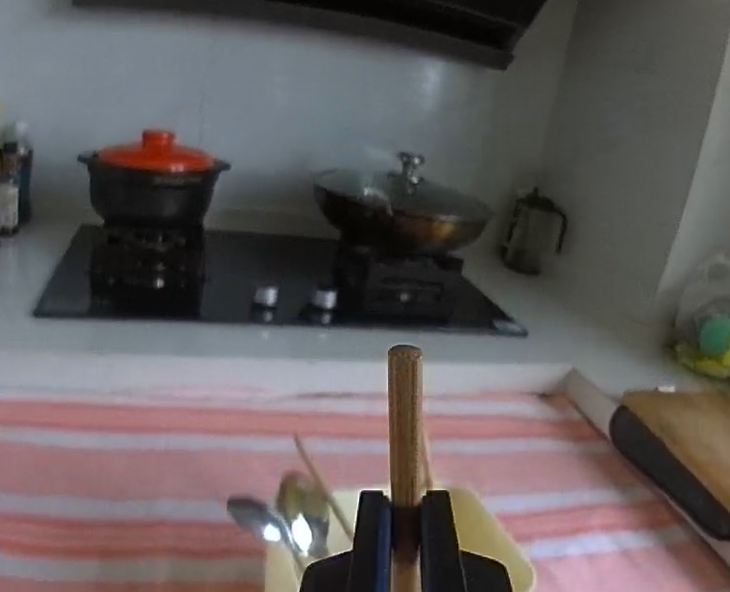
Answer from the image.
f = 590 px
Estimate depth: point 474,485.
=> Looks like 25.1 in.
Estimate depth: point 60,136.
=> Looks like 41.4 in.
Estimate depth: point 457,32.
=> Looks like 44.3 in.
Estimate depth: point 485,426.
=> Looks like 30.0 in.
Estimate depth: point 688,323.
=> Looks like 37.6 in.
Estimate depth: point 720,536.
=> Looks like 21.5 in.
